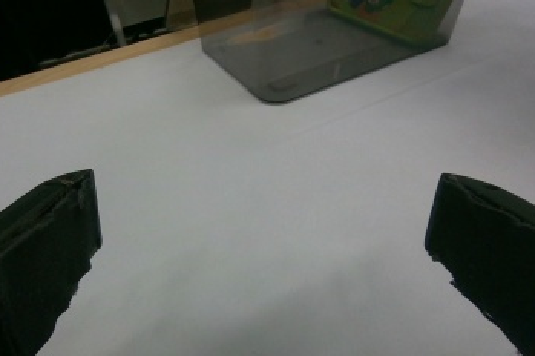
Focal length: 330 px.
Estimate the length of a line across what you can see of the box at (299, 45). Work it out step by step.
Physical span ≈ 24.5 cm
Edge pixels: (203, 45), (442, 45)
Span in the image = 442 - 203 = 239 px
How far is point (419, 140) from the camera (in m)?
0.238
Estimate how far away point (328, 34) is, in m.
0.264
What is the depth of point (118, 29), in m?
1.578
